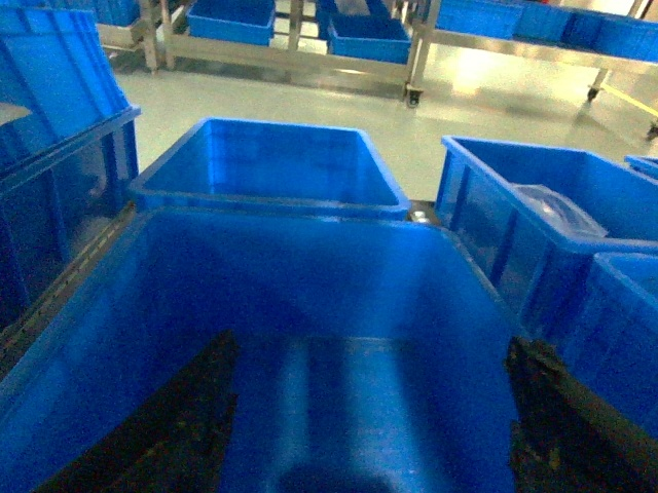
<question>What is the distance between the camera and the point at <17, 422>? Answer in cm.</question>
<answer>20.4 cm or so.</answer>
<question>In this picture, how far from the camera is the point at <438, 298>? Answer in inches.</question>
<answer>It's about 17.1 in away.</answer>
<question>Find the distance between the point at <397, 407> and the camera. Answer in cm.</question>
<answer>Depth: 43.2 cm.</answer>
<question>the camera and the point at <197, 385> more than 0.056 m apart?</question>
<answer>Yes.</answer>
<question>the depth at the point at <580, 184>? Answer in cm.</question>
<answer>Around 91.3 cm.</answer>
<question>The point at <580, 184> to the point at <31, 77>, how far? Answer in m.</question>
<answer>About 1.000 m.</answer>
